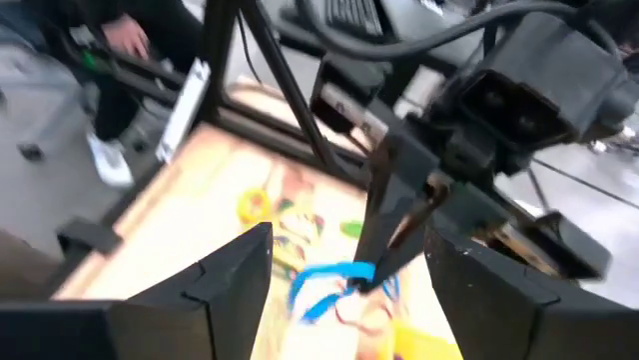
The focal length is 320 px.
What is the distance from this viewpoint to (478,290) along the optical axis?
76mm

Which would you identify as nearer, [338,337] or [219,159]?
[338,337]

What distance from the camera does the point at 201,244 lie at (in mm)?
404

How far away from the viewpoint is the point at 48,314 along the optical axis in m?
0.035

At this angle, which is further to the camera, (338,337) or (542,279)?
(338,337)

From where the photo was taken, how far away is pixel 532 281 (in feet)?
0.219

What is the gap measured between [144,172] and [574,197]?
3528 millimetres

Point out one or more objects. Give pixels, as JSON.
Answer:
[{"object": "band", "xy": [324, 283]}]

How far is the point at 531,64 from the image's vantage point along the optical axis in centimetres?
13.6

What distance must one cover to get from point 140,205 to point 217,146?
157mm

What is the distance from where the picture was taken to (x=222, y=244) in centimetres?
41.4

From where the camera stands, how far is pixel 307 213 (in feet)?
1.594

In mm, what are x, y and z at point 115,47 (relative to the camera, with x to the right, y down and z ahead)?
(-346, -226, 544)

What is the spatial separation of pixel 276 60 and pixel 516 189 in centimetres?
273.8

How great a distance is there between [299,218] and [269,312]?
13.9 cm

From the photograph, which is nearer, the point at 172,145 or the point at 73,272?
the point at 73,272

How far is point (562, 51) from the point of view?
0.441 feet

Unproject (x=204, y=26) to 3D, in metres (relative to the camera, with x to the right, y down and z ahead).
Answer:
(-0.154, -0.206, 0.430)
